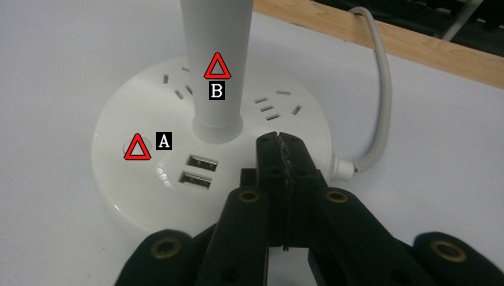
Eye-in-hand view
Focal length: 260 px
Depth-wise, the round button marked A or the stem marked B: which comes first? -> stem
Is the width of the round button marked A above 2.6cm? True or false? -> false
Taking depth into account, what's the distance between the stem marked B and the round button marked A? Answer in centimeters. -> 6
